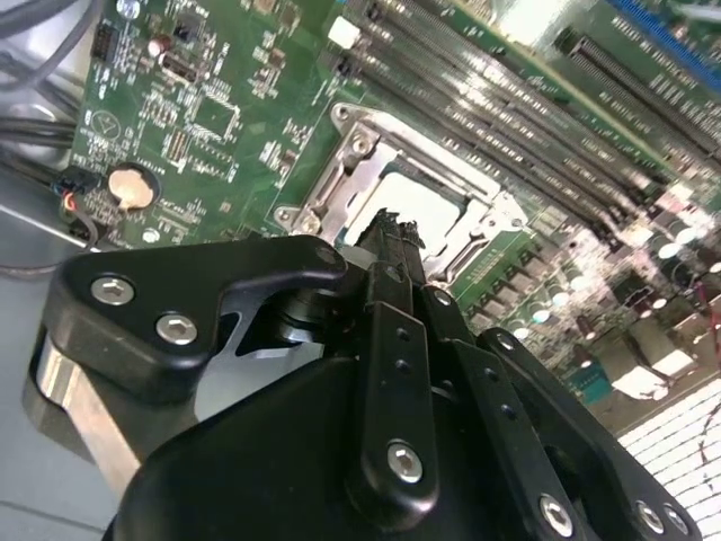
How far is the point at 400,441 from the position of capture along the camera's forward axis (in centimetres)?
6.6

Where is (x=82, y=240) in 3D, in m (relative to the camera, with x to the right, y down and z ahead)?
(-0.135, -0.014, 0.217)

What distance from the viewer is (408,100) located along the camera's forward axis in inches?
6.98

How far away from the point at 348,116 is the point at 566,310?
153 mm

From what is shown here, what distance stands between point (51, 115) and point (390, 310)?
200mm

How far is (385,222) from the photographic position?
15.6 cm

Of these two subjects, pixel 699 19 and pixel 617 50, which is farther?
pixel 617 50

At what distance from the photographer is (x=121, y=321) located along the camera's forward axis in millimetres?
67

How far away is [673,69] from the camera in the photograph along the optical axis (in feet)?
0.549

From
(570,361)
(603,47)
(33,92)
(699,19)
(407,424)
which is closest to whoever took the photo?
(407,424)

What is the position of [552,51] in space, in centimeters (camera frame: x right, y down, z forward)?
(7.3, -8.1, 16.5)

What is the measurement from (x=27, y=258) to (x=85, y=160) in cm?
5.1

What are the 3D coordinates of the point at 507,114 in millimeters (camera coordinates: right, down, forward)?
(60, -62, 178)

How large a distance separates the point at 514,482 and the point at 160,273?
0.068 m

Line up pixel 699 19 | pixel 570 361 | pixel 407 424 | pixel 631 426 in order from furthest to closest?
pixel 570 361
pixel 631 426
pixel 699 19
pixel 407 424

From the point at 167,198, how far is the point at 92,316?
6.27 inches

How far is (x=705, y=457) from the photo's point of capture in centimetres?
20.0

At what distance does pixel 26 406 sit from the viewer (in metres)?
0.078

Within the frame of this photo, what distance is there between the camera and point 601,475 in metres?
0.085

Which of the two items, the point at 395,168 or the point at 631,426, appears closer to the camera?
the point at 395,168

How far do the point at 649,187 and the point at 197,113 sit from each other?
0.195m

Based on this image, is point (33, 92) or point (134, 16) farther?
point (33, 92)

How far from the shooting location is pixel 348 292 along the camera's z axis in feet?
0.376
